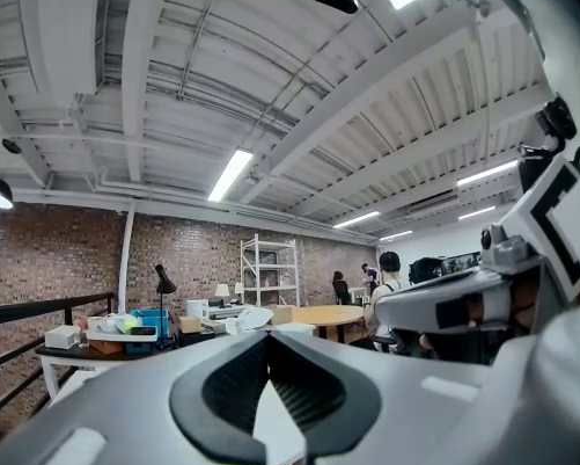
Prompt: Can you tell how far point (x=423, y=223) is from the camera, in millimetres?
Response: Close to 4549 mm.

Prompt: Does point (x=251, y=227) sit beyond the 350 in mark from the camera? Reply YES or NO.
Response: NO

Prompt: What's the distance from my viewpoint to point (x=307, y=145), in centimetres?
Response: Roughly 194.0 cm from the viewpoint.

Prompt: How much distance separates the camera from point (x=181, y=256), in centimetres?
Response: Its depth is about 255.9 cm.

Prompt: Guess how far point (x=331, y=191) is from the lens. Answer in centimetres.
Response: Point (x=331, y=191) sits about 351.9 cm away.

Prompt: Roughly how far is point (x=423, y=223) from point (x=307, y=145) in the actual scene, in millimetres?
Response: 4510 mm

